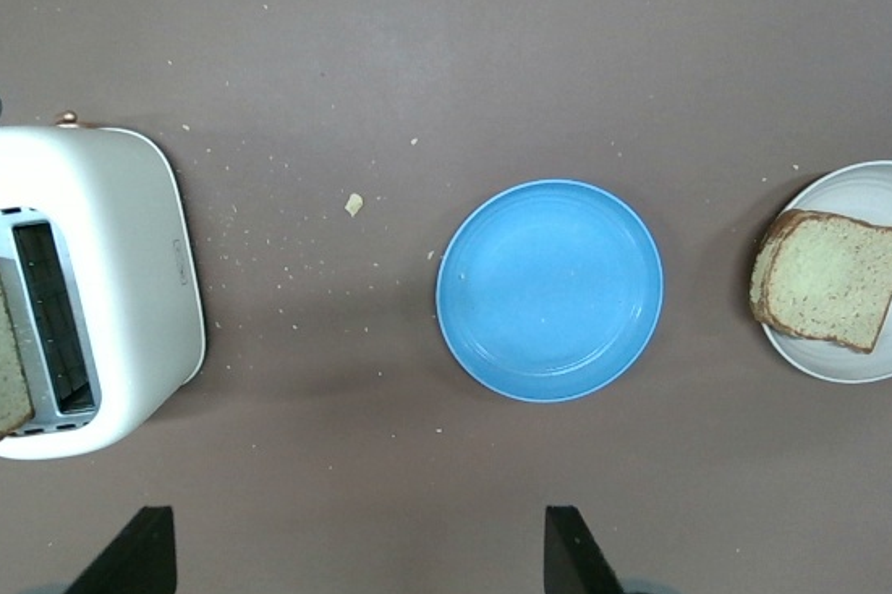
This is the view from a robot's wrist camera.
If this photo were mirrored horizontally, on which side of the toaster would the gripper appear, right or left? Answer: left
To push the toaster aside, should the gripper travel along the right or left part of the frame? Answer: left
